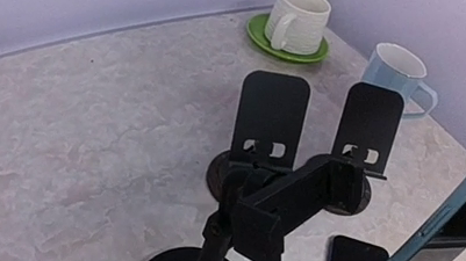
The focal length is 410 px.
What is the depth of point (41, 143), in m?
0.43
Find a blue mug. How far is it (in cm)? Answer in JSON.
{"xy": [395, 70], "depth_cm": 51.9}
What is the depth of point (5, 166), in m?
0.40
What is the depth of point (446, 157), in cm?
60.7
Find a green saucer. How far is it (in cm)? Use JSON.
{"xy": [256, 27], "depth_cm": 70.1}
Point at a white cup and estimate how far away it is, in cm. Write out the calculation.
Location: (300, 15)
Edges: (271, 13), (323, 30)
Apparent span = sqrt((323 - 271)**2 + (30 - 13)**2) = 55 px
Physical span ~ 9.0 cm
Depth = focal length * physical span / apparent span = 410 * 9.0 / 55 = 67.1 cm
